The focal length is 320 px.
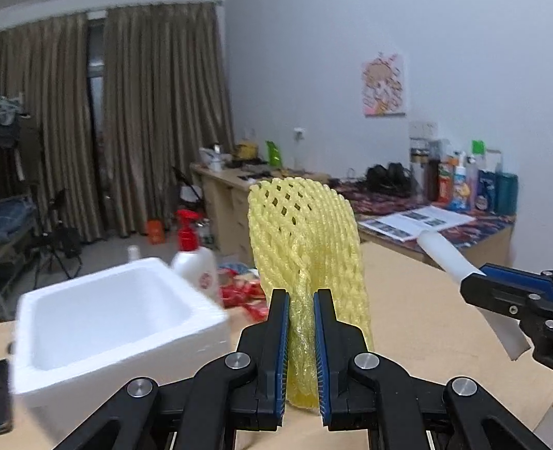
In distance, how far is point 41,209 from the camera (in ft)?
9.472

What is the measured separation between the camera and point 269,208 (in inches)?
5.69

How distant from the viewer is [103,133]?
308.4cm

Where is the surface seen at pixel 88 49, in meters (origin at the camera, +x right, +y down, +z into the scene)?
(-2.255, -2.011, 2.842)

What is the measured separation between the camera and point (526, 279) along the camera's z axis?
153 mm

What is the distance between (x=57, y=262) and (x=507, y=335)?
353.5cm

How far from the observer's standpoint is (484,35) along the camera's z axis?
0.851 metres

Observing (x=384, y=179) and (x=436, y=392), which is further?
(x=384, y=179)

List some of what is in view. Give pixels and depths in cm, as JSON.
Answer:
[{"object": "foam box", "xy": [110, 321], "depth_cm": 31.3}, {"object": "table", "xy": [421, 337], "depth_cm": 41.0}, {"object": "strip", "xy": [444, 254], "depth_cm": 19.8}]

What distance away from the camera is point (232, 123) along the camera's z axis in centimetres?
358.3

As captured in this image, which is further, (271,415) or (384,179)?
(384,179)

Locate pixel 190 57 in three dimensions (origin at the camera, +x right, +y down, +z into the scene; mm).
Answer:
(-1046, -1943, 3287)

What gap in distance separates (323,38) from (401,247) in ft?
5.208

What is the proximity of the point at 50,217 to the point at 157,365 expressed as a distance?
3.168 meters

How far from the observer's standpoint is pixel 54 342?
25.6 cm

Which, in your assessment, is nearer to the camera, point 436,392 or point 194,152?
point 436,392

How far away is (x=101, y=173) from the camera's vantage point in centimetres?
330.5

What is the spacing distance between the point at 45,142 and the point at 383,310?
12.253 feet
